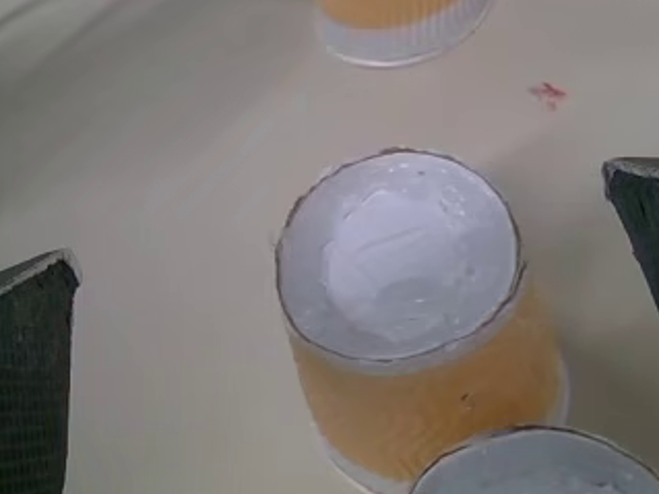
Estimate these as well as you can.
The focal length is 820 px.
Operator: What distance separates pixel (273, 11) from the camera?
Robot: 13.4 inches
Operator: I need the actual distance from pixel (308, 459) to pixel (434, 67), not the on-screen one.
Robot: 6.1 inches
Operator: Calculate the distance from pixel (21, 75) to pixel (397, 474).
Robot: 9.5 inches
Operator: Which is at less depth: pixel (21, 75) or pixel (397, 474)?
Robot: pixel (397, 474)
Operator: between pixel (308, 459) and pixel (434, 67) which is further from camera
Robot: pixel (434, 67)
Operator: Please tell me the depth of pixel (193, 46) as seen from the camera.
Robot: 13.2 inches
Operator: How distant is pixel (23, 108) from pixel (193, 46)?
Robot: 3.0 inches
